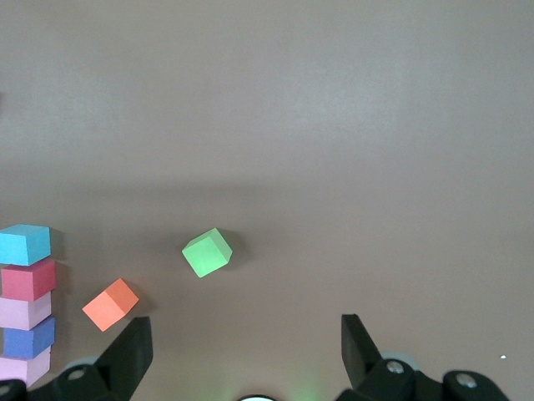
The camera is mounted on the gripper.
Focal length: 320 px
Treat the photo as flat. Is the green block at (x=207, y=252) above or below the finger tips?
above
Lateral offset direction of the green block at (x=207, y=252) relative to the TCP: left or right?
left
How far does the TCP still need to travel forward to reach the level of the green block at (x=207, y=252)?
around 39.8 centimeters
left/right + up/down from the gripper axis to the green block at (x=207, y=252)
left 9.4 centimeters, then down 7.6 centimeters
